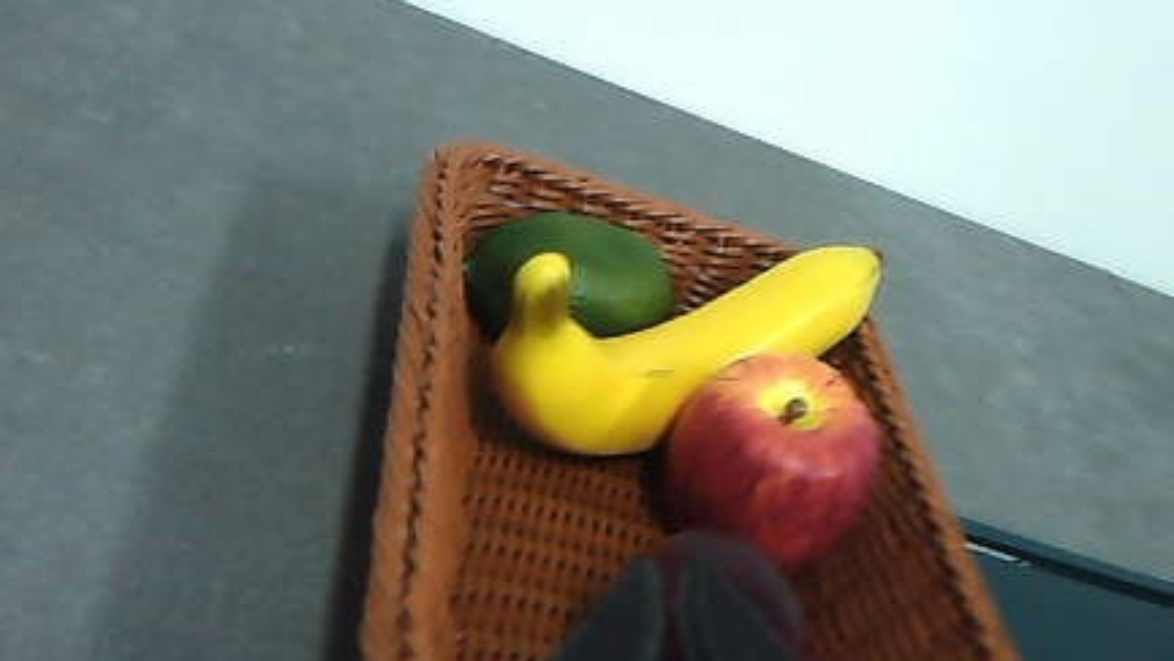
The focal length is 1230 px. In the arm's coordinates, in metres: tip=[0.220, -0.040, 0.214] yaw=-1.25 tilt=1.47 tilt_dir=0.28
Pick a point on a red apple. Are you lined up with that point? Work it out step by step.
Red apple: at (775, 452)
Spot straight below the gripper: below the image
Error right in the image ≈ 0.082 m
Error up in the image ≈ 0.228 m
Image right, in the arm's axes = (cos(yaw), sin(yaw)) = (cos(-1.25), sin(-1.25)) = (0.315, -0.949)
Image up, in the arm's axes = (-sin(yaw), cos(yaw)) = (0.949, 0.315)
Move = error right × image right + error up × image up = 0.082 × (0.315, -0.949) + 0.228 × (0.949, 0.315) = (0.242, -0.006) m
Goal = tip + move = (0.220, -0.040) + (0.242, -0.006) = (0.462, -0.046) m
Distance to move = √(0.242² + (-0.006)²) = 0.242 m
Lined up (within 0.02 m)? 0.242 ≥ 0.02, so no
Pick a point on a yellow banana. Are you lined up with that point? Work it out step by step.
Yellow banana: at (680, 360)
Spot straight below the gripper: below the image
Error right in the image ≈ 0.055 m
Error up in the image ≈ 0.285 m
Image right, in the arm's axes = (cos(yaw), sin(yaw)) = (cos(-1.25), sin(-1.25)) = (0.315, -0.949)
Image up, in the arm's axes = (-sin(yaw), cos(yaw)) = (0.949, 0.315)
Move = error right × image right + error up × image up = 0.055 × (0.315, -0.949) + 0.285 × (0.949, 0.315) = (0.288, 0.038) m
Goal = tip + move = (0.220, -0.040) + (0.288, 0.038) = (0.508, -0.002) m
Distance to move = √(0.288² + 0.038²) = 0.290 m
Lined up (within 0.02 m)? 0.290 ≥ 0.02, so no
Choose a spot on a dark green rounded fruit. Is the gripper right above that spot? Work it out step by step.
Dark green rounded fruit: at (591, 267)
Spot straight below the gripper: below the image
Error right in the image ≈ 0.016 m
Error up in the image ≈ 0.319 m
Image right, in the arm's axes = (cos(yaw), sin(yaw)) = (cos(-1.25), sin(-1.25)) = (0.315, -0.949)
Image up, in the arm's axes = (-sin(yaw), cos(yaw)) = (0.949, 0.315)
Move = error right × image right + error up × image up = 0.016 × (0.315, -0.949) + 0.319 × (0.949, 0.315) = (0.308, 0.085) m
Goal = tip + move = (0.220, -0.040) + (0.308, 0.085) = (0.528, 0.045) m
Distance to move = √(0.308² + 0.085²) = 0.320 m
Lined up (within 0.02 m)? 0.320 ≥ 0.02, so no
